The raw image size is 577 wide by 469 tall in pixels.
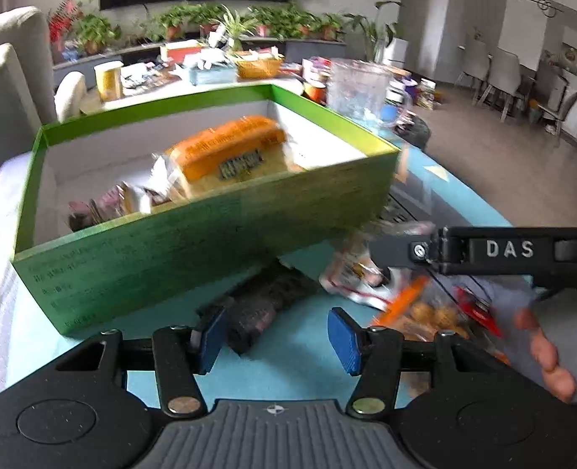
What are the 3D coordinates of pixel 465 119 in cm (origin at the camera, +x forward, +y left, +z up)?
(270.1, -182.0, 117.3)

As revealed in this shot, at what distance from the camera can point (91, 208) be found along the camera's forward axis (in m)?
0.180

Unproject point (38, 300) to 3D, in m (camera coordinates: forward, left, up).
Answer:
(0.136, 0.144, -0.038)

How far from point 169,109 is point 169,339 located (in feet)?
0.986

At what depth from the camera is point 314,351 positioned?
17.8 centimetres

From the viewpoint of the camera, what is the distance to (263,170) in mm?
202

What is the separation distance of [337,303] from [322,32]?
115.67 inches

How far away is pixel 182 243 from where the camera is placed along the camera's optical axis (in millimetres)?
177

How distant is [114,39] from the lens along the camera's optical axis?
1.746 meters

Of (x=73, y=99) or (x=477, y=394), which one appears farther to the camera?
(x=73, y=99)

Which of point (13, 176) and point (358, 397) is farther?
point (13, 176)

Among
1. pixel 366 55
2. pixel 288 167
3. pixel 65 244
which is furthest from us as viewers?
pixel 366 55

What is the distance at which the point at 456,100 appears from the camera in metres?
3.277

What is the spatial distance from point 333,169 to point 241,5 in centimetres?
272.8

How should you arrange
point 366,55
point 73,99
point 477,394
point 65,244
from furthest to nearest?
1. point 366,55
2. point 73,99
3. point 65,244
4. point 477,394

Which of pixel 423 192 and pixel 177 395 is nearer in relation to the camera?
pixel 177 395

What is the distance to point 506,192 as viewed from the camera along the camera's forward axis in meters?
1.652

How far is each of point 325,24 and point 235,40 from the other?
69.24 inches

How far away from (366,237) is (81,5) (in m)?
2.648

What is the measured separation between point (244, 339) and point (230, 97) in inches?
11.45

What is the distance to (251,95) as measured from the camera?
36.2 cm

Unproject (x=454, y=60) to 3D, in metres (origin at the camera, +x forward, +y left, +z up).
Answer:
(3.481, -2.354, 2.447)

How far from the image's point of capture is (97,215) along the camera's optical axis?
17.8 centimetres
